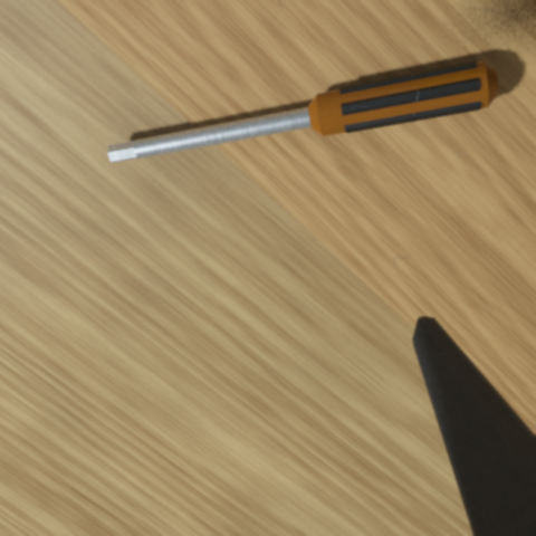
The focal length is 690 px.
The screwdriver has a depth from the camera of 20.2 centimetres.
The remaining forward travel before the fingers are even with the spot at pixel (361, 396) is 9.7 centimetres.
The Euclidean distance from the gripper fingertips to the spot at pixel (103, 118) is 13.4 centimetres.
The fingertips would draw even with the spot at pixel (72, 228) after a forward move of 13.1 centimetres.
